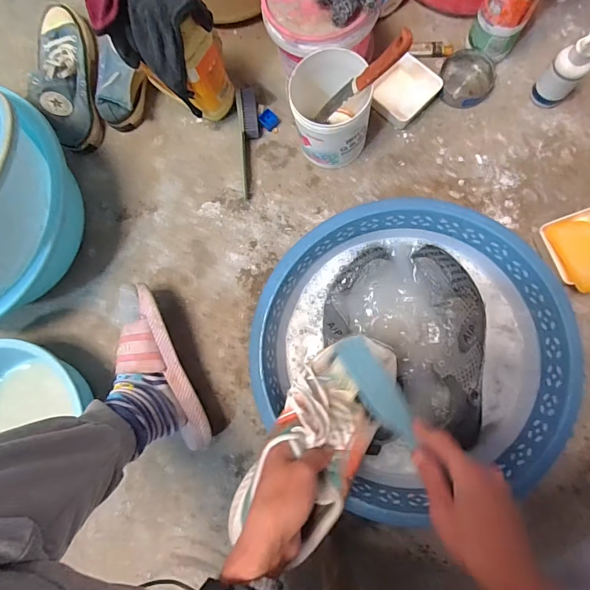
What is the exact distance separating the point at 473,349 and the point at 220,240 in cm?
39.0

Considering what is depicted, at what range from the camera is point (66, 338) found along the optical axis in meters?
0.65

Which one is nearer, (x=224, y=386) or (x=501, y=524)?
(x=501, y=524)

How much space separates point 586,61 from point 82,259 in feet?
2.55

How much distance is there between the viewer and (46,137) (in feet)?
1.77

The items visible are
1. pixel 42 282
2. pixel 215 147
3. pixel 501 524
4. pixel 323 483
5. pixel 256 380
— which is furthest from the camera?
pixel 215 147

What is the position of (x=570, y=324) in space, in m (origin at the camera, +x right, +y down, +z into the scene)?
(0.296, 0.031, 0.440)

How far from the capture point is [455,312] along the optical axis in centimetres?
51.5

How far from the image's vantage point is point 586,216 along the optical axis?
56.0cm

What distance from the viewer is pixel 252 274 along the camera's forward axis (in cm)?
62.0

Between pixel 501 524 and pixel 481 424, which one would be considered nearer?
pixel 501 524

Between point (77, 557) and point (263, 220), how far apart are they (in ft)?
1.84

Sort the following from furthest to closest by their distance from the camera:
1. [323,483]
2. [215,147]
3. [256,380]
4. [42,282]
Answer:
[215,147]
[42,282]
[256,380]
[323,483]

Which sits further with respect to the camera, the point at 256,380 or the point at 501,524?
the point at 256,380

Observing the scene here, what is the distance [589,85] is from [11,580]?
86.2 centimetres

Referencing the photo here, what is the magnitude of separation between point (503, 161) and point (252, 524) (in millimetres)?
586

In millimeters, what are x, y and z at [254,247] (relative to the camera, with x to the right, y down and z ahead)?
(-63, -75, 623)

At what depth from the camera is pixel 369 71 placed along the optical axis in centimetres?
48.8

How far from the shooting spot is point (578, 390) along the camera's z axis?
17.06 inches

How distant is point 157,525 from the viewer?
0.61 meters

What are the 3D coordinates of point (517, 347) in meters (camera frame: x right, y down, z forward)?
(0.274, 0.065, 0.504)

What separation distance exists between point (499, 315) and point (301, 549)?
360 millimetres

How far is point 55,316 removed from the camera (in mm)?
656
